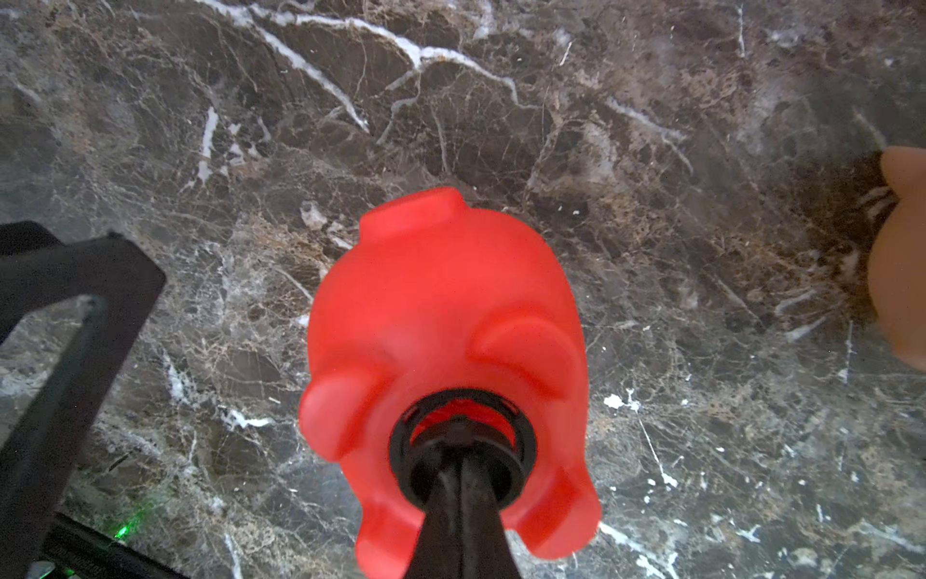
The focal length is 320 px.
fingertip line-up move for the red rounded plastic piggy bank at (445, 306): Left 1 cm, up 4 cm.
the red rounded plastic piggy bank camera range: 9 cm.
